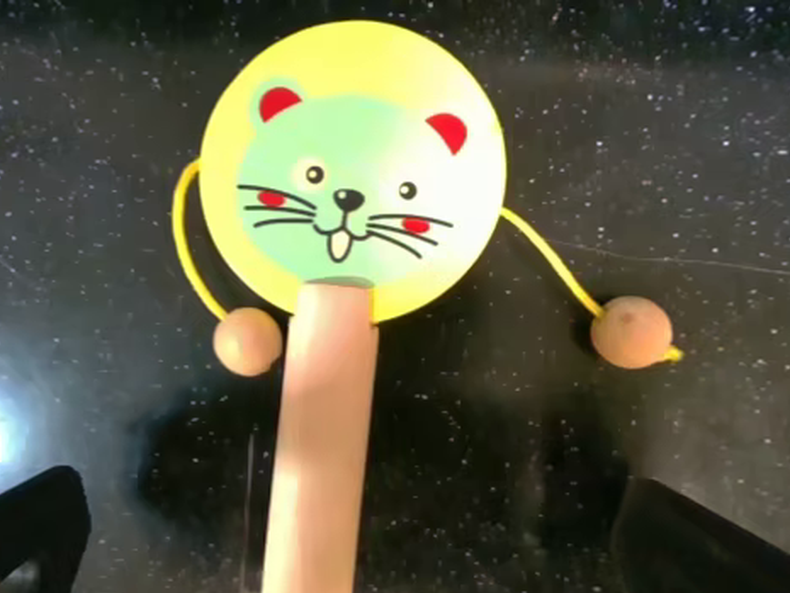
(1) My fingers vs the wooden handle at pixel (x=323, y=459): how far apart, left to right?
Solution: 0.4 cm to the left
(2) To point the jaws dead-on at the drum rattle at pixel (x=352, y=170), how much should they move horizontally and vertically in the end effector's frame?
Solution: 0.0 cm to the left, then 5.4 cm up
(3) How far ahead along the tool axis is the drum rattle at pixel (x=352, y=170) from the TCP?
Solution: 0.7 cm
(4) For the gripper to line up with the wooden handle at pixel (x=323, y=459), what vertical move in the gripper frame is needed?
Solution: 1.6 cm up
